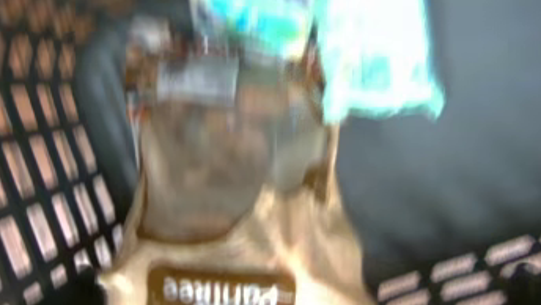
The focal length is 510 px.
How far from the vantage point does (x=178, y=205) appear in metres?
0.248

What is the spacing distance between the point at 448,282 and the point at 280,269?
13.1 centimetres

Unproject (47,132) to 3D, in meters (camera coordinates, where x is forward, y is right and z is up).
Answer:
(0.302, -0.131, 0.012)

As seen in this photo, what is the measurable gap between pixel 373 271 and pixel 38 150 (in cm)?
22.4

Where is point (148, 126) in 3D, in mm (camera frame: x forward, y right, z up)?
(270, -64, 14)

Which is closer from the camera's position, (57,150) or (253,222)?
(253,222)

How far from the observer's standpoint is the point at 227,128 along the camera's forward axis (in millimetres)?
259

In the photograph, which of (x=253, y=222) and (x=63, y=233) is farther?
(x=63, y=233)

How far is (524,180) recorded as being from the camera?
0.335 m

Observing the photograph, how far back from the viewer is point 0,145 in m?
0.263

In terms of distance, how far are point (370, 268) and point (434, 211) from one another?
5.8 centimetres

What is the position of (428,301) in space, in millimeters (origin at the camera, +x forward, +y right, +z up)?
(304, 93, -87)

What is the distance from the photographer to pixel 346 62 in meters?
0.312

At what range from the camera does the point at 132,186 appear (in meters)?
0.359

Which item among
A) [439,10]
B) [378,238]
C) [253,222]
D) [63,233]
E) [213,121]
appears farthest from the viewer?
[378,238]

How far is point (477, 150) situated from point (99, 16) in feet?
0.858

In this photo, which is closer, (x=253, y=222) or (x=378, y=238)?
(x=253, y=222)

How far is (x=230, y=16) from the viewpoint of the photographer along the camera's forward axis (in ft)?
0.971

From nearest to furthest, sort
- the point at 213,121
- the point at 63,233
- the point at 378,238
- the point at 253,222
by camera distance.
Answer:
the point at 253,222, the point at 213,121, the point at 63,233, the point at 378,238

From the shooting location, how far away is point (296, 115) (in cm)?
27.5

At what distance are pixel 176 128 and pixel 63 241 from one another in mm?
95

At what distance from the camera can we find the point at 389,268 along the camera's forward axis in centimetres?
34.8

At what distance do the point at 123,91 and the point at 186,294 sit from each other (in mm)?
165
